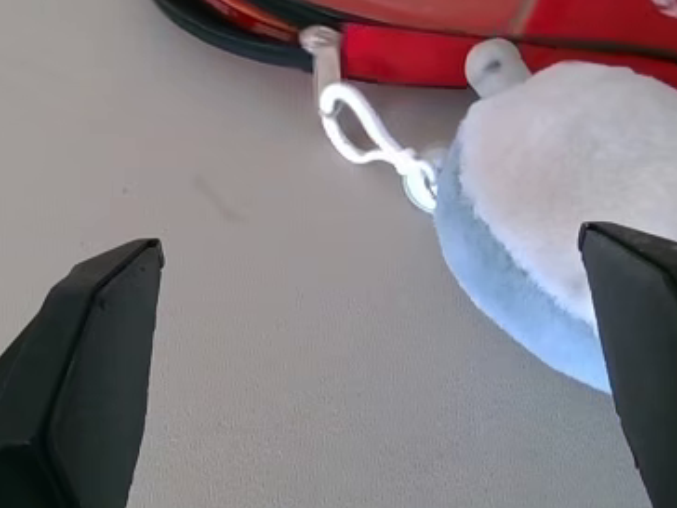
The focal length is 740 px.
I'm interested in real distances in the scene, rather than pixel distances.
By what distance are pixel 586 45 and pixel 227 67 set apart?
126 mm

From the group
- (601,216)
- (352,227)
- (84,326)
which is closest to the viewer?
(84,326)

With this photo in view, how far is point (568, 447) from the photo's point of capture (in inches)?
7.78

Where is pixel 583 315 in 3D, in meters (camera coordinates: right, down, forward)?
(0.053, 0.013, 0.160)

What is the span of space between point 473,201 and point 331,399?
0.221ft

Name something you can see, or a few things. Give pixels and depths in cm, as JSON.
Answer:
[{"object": "white plush pendant", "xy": [635, 179], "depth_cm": 16.6}, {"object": "white clasp", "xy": [367, 131], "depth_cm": 23.3}]

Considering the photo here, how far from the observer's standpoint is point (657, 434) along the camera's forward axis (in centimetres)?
9.5

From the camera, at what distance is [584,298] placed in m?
0.161

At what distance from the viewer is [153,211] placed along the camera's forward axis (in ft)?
0.756

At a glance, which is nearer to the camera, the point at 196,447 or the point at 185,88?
the point at 196,447

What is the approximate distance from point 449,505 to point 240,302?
80mm

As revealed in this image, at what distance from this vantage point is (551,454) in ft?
0.644

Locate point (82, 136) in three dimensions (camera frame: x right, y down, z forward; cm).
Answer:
(-8.7, -4.0, 24.6)

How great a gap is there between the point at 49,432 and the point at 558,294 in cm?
11.6

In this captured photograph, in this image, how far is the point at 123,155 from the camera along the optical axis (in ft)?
0.795

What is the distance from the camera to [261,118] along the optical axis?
257 millimetres

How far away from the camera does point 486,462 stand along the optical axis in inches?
7.63

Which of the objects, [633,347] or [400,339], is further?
[400,339]
